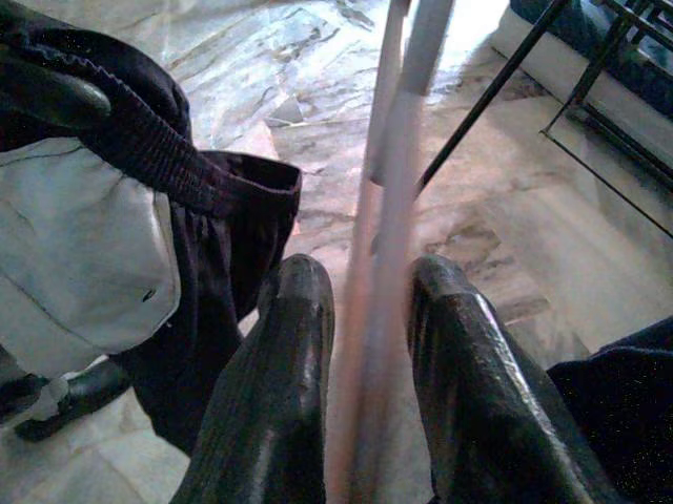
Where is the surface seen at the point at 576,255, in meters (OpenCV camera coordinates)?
(0.507, 0.013, 0.886)

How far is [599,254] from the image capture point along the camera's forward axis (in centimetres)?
89.2

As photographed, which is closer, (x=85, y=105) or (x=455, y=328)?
(x=455, y=328)

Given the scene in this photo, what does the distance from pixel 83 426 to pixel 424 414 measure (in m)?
0.742

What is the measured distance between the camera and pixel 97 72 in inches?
6.08

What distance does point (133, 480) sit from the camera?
2.047 ft

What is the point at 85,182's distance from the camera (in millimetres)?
185

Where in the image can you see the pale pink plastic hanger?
(388,240)

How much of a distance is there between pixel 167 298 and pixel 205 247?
1.57 inches

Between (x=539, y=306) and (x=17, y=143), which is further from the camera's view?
(x=539, y=306)

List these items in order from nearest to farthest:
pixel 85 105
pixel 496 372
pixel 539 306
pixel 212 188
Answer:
1. pixel 496 372
2. pixel 85 105
3. pixel 212 188
4. pixel 539 306

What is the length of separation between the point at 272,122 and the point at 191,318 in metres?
0.789

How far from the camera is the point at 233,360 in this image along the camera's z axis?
6.8 cm

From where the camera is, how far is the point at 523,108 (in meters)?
1.067

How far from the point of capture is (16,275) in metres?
0.215

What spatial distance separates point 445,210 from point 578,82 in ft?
1.519

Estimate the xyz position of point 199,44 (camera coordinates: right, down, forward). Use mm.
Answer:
(-341, -514, 1058)

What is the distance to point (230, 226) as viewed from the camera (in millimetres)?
284
